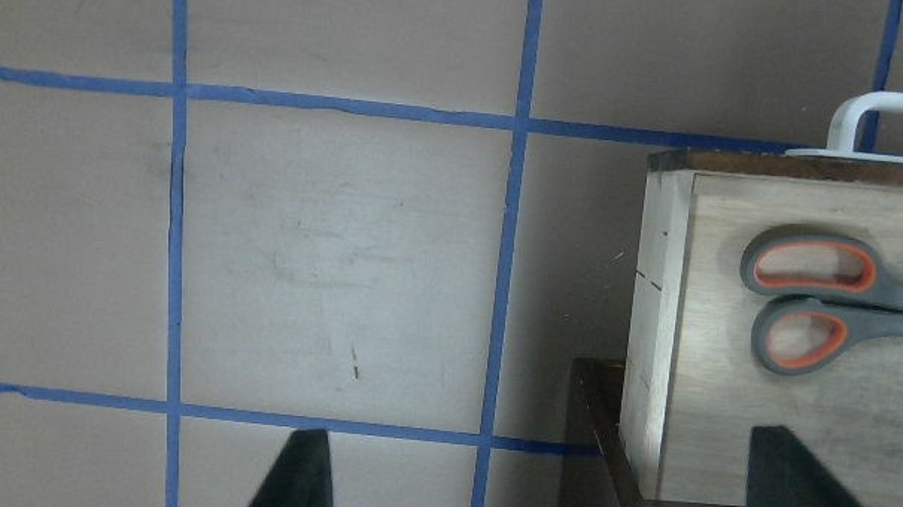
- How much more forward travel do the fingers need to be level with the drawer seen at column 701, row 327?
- 21.9 cm
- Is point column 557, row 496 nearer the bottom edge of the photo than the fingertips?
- yes
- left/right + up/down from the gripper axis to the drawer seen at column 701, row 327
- right 9.9 cm; down 4.2 cm
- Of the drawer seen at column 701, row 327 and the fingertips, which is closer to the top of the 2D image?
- the drawer seen at column 701, row 327
